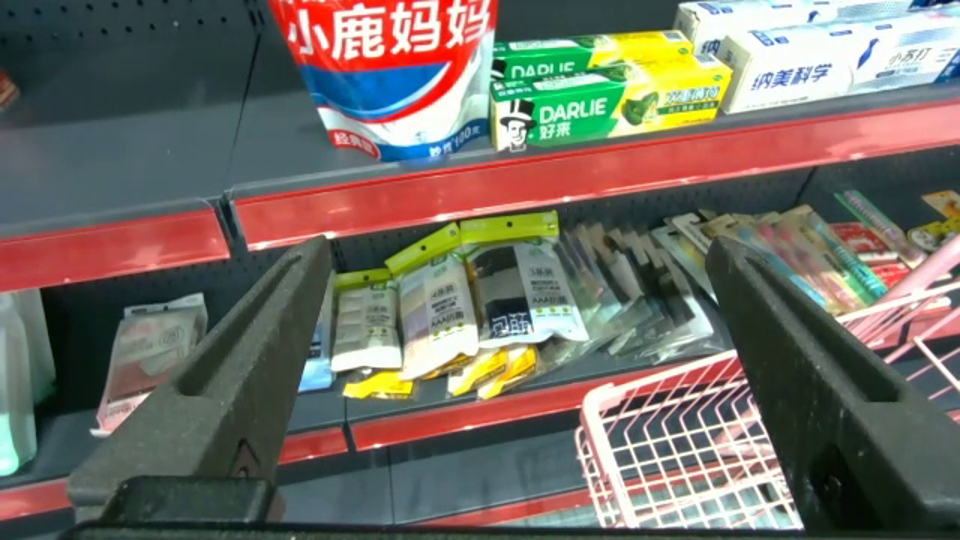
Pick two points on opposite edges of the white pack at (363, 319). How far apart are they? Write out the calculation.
True size: about 8.2 cm
Edge pixels: (337, 321), (395, 318)
Size in the image = sqrt((395 - 337)^2 + (321 - 318)^2) = 58 px
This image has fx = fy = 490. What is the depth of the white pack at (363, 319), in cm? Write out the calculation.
Distance from the camera = focal length * true size / size in the image = 490 * 8.2 / 58 = 69.3 cm
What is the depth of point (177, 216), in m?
0.347
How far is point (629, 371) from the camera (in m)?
0.661
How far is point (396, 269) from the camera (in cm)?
76.1
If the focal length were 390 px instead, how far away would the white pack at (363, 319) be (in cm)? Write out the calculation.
Distance from the camera = focal length * true size / size in the image = 390 * 8.2 / 58 = 55.1 cm
